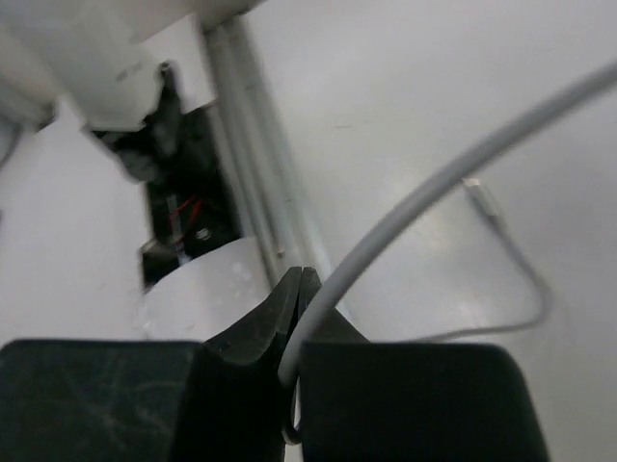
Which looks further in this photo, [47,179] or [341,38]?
[47,179]

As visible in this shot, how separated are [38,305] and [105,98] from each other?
33.2 centimetres

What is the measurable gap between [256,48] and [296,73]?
0.083m

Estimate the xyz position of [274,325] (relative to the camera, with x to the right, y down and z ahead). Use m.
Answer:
(-0.010, 0.023, 0.087)

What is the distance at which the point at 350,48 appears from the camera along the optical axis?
446mm

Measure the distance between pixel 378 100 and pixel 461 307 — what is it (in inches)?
9.11

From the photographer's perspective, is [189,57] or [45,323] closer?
[45,323]

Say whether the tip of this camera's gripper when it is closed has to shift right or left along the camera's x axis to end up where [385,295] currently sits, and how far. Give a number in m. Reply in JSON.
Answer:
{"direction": "right", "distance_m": 0.066}

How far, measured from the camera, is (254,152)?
445 mm

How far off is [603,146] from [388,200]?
0.186 meters

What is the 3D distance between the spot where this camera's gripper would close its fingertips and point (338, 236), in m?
0.224

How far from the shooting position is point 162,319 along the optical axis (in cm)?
39.7

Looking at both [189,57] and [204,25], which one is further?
[204,25]

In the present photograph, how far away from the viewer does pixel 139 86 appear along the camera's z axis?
1.018ft

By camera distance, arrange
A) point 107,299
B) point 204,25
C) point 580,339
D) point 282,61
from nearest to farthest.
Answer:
1. point 580,339
2. point 107,299
3. point 282,61
4. point 204,25

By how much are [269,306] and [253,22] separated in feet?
1.721

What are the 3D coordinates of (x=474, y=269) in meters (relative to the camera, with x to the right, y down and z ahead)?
(0.133, 0.035, 0.319)

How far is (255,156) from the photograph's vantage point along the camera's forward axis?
0.442m

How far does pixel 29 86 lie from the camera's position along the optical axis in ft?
1.873

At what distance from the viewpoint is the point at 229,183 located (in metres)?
0.440

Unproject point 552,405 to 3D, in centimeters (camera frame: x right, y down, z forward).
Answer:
(17.0, 12.8, 27.0)

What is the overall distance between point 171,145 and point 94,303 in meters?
0.221

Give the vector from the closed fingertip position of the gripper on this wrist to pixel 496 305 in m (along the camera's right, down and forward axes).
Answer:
(0.150, 0.044, 0.155)

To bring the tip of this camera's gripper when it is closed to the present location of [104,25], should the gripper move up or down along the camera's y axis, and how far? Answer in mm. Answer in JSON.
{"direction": "up", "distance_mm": 161}

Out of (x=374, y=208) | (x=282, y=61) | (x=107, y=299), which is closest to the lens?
(x=374, y=208)

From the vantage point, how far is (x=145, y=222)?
45.8 centimetres

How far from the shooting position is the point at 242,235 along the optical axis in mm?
407
